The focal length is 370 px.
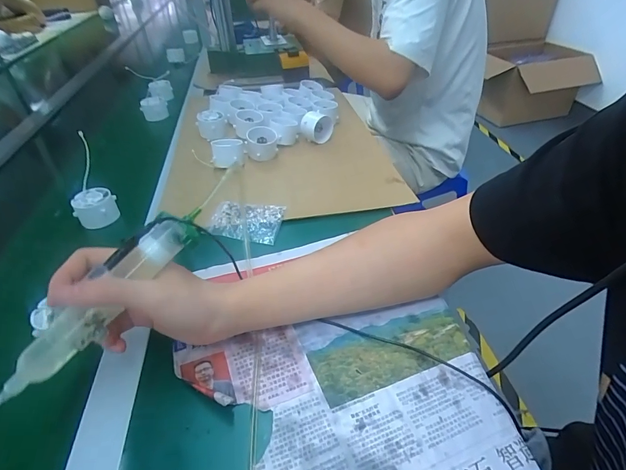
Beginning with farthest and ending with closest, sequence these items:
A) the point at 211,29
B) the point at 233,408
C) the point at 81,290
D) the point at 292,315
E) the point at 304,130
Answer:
the point at 211,29
the point at 304,130
the point at 292,315
the point at 233,408
the point at 81,290

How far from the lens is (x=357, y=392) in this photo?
1.023ft

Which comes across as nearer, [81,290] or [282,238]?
[81,290]

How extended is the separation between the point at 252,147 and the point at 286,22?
20.59 inches

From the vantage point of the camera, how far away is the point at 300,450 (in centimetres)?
27.7

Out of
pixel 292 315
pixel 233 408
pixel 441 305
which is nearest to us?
pixel 233 408

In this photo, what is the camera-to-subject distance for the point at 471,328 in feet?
4.049

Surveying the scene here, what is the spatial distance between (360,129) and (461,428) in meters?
0.582

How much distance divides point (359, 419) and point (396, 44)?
71.1 cm

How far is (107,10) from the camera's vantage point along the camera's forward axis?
2.004 metres

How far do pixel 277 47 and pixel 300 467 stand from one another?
3.187 ft

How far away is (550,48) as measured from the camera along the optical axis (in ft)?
7.340

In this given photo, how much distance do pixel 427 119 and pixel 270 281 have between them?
0.811 m

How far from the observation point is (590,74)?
2.155 meters

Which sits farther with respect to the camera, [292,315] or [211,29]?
[211,29]

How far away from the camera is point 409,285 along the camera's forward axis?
36.0 centimetres

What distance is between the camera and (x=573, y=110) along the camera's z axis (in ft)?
7.268

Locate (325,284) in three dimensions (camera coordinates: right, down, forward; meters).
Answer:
(0.012, 0.046, 0.343)

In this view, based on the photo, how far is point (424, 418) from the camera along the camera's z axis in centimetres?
29.5

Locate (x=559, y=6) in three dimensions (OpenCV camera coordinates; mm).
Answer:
(1433, -1327, 2147)

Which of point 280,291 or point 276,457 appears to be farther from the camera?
point 280,291

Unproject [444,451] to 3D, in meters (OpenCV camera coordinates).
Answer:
(0.098, 0.161, 0.275)

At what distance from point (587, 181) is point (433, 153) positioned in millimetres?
795
